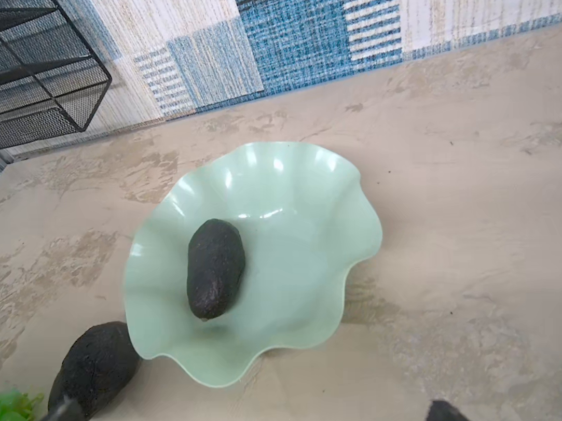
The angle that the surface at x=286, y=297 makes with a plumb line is 83 degrees.
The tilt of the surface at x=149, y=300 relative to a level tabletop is 36 degrees.
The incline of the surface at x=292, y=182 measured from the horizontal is 59 degrees.
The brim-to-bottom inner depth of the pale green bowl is 0.05 m.
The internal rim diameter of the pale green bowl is 0.21 m.
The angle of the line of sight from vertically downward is 45 degrees.
